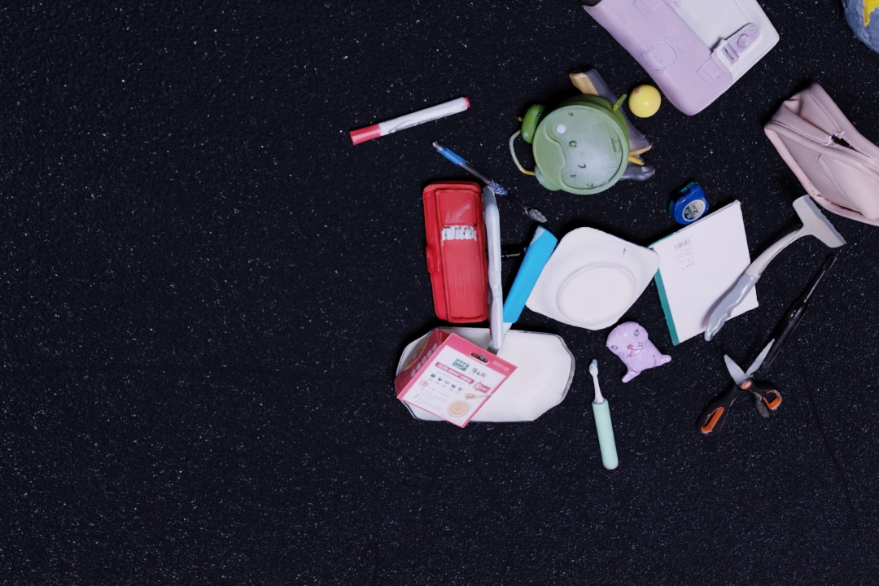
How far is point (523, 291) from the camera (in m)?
1.006
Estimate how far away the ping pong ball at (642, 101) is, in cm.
93.9
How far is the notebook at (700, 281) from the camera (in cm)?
111.1
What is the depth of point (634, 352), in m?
1.119
